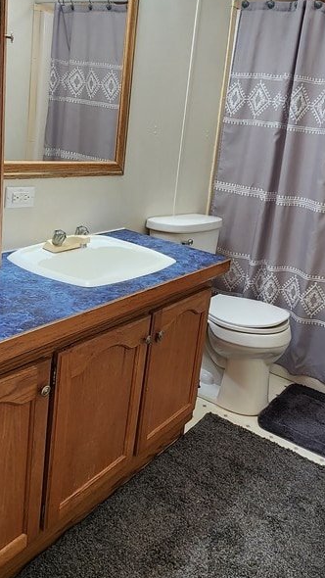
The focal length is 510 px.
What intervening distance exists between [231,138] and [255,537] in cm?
181

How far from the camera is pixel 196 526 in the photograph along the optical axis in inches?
69.2

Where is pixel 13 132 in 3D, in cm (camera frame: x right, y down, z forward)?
(-48, -50, 163)

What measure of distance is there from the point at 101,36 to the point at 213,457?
1678mm

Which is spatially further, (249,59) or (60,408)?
(249,59)

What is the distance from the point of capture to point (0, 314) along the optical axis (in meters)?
1.22

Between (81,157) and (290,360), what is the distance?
61.1 inches

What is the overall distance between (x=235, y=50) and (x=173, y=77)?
0.52 metres

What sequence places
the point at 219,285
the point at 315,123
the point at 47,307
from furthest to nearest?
the point at 219,285 > the point at 315,123 > the point at 47,307

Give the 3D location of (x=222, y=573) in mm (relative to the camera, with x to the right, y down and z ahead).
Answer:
(185, 840, 1598)

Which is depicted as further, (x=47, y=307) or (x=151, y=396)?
(x=151, y=396)

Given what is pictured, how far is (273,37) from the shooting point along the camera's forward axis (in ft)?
7.76

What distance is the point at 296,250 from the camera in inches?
101

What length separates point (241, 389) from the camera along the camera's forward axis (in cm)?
238

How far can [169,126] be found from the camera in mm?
2263

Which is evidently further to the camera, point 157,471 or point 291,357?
point 291,357

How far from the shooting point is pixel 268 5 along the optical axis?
2333mm

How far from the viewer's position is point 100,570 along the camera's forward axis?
157 centimetres

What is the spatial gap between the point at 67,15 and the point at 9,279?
0.93m

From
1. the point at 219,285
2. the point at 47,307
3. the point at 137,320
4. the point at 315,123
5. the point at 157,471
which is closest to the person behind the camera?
the point at 47,307

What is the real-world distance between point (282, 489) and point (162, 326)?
0.81 m

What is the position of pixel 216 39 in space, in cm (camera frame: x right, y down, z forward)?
(27, -123, 237)

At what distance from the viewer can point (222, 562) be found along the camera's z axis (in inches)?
64.3
